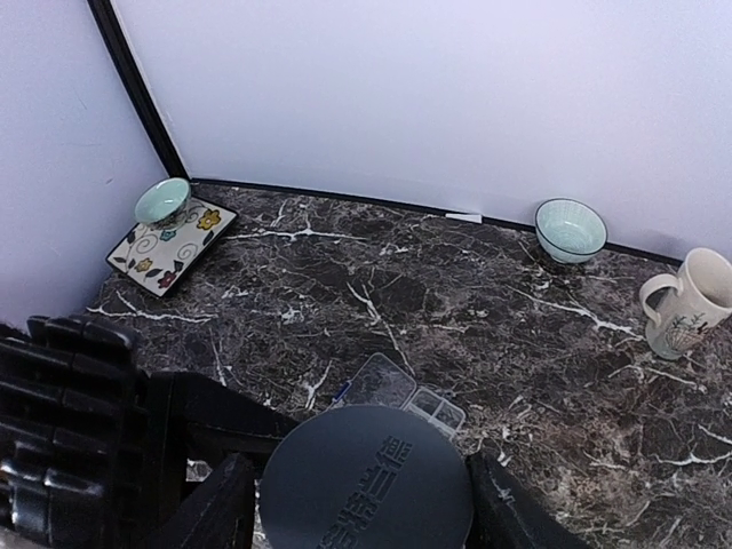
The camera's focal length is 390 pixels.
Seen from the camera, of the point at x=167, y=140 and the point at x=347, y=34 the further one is the point at x=167, y=140.
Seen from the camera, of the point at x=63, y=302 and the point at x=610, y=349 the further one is the point at x=63, y=302.
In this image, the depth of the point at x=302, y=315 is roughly 21.3 inches.
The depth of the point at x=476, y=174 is 22.8 inches.
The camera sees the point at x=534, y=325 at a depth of 18.9 inches.
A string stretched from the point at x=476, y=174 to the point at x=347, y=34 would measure 11.2 inches.
